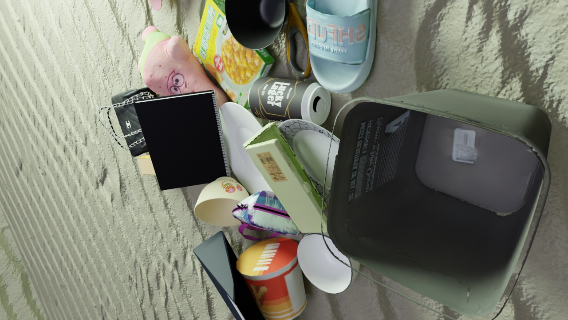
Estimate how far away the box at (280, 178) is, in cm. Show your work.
Edges: (259, 131), (327, 234)
Real size ≈ 20.4 cm
Size in pixels = √((327 − 259)² + (234 − 131)²) = 123 px
Focal length ≈ 410 px
Depth = focal length × real size / size in pixels = 410 × 20.4 / 123 = 68.0 cm
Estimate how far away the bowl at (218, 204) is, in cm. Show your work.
Edges: (198, 196), (248, 196)
Real size ≈ 10.4 cm
Size in pixels = 248 − 198 = 50 px
Depth = focal length × real size / size in pixels = 410 × 10.4 / 50 = 85.3 cm
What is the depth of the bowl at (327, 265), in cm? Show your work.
Edges: (299, 242), (350, 284)
Real size ≈ 11.6 cm
Size in pixels = √((350 − 299)² + (284 − 242)²) = 66 px
Depth = focal length × real size / size in pixels = 410 × 11.6 / 66 = 72.1 cm
